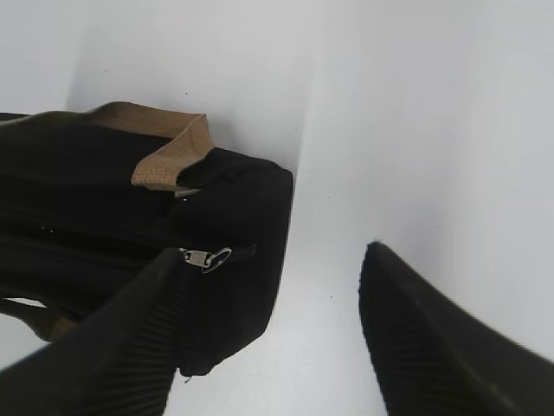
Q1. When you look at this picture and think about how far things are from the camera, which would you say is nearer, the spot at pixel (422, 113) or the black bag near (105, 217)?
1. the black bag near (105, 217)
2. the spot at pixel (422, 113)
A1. 1. the black bag near (105, 217)

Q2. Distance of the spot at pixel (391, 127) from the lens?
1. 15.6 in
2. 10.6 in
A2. 1. 15.6 in

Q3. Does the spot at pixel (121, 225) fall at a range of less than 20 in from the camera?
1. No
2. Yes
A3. 2. Yes

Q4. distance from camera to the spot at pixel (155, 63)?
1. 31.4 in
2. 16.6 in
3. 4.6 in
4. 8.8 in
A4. 2. 16.6 in

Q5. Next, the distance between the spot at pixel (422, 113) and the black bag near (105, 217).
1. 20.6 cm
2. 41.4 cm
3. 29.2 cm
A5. 3. 29.2 cm

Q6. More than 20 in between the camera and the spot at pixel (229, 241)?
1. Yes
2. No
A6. 2. No

